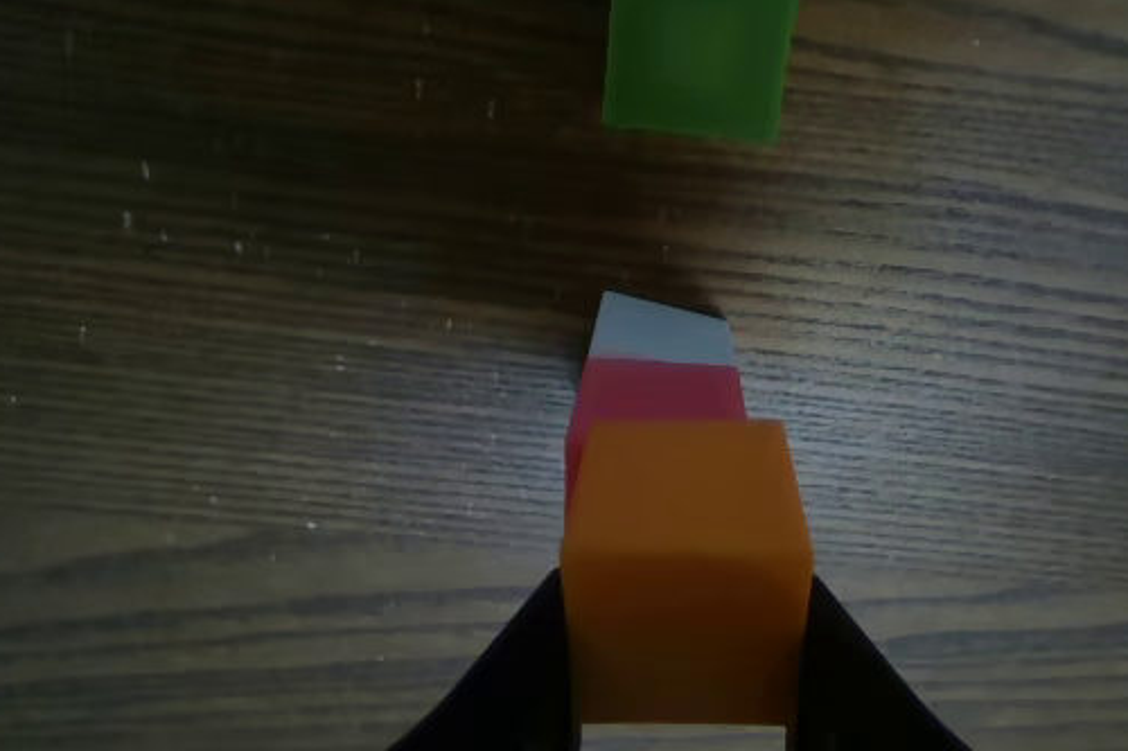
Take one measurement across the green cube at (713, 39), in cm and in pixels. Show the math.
Physical size ≈ 2.5 cm
Endpoints: (611, 28), (788, 48)
Apparent size = √((788 − 611)² + (48 − 28)²) = 178 px
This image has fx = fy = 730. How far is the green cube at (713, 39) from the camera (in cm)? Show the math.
Depth = focal length × physical size ÷ apparent size = 730 × 2.5 ÷ 178 = 10.3 cm
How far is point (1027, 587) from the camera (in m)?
0.174
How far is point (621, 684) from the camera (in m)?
0.081
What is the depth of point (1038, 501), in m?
0.165
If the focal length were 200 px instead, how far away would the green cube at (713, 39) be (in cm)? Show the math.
Depth = focal length × physical size ÷ apparent size = 200 × 2.5 ÷ 178 = 2.8 cm
